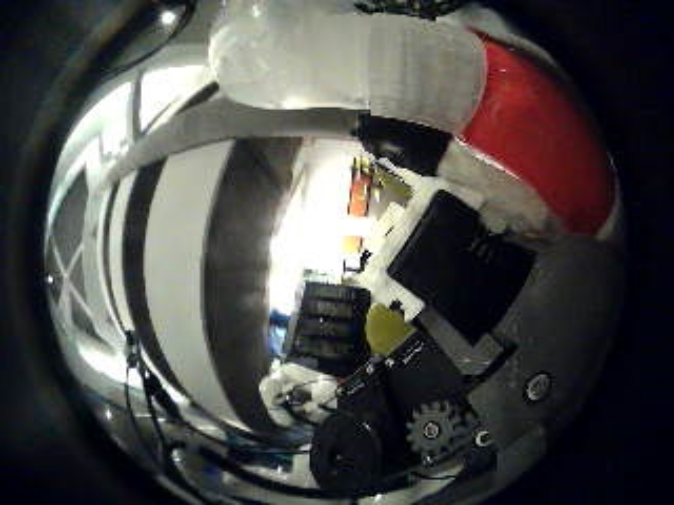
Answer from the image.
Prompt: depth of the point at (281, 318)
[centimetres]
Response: 379.1

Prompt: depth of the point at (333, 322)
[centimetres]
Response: 369.6

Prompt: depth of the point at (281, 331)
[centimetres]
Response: 376.8

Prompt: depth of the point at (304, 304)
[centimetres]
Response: 392.2

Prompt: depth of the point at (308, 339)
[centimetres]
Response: 344.1

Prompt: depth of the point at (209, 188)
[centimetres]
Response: 138.8

